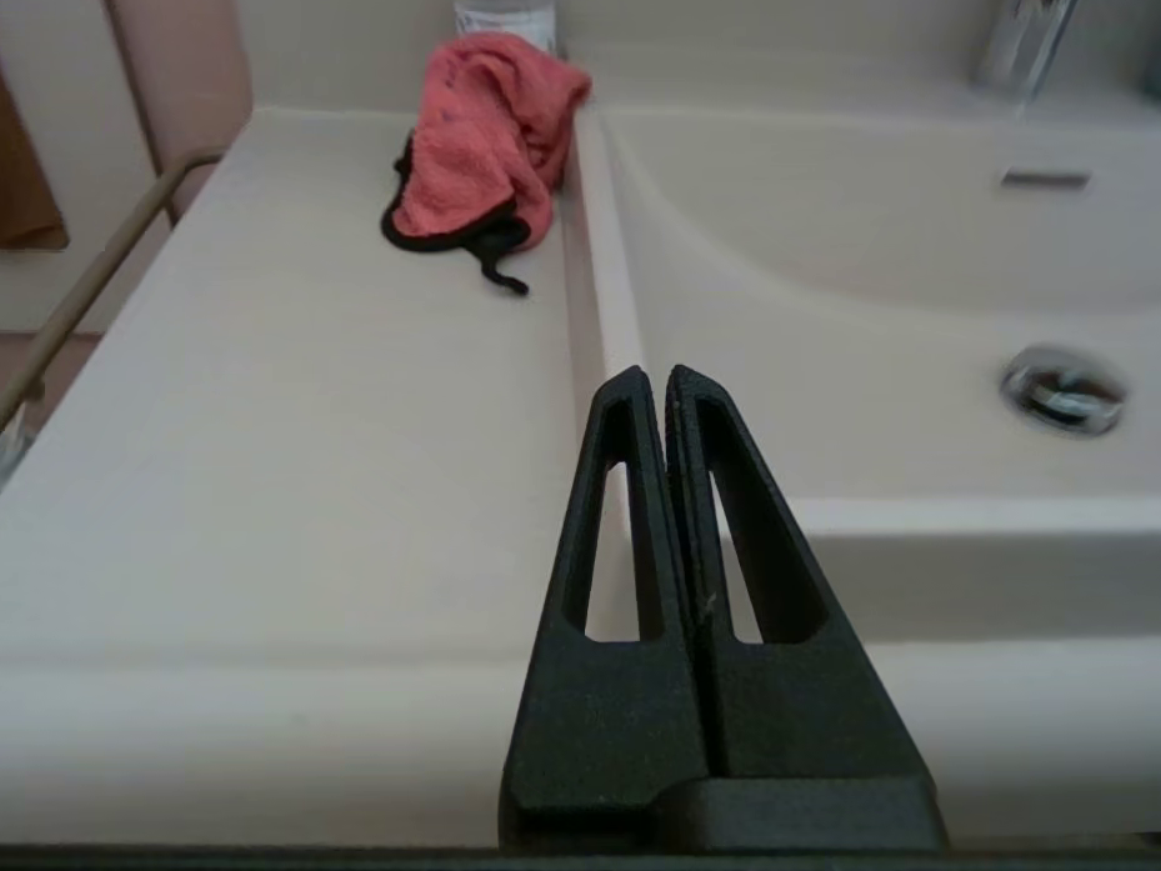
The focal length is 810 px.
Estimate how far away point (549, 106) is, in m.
0.470
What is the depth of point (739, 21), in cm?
57.0
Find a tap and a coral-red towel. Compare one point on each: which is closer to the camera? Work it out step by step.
Tap: pixel (1042, 13), depth ≈ 51.5 cm
Coral-red towel: pixel (481, 160), depth ≈ 45.4 cm
Compare the depths: 45.4 < 51.5
Closer to the camera: coral-red towel
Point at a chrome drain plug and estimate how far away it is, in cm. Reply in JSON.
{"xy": [1065, 391], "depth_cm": 48.8}
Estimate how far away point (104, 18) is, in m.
0.532
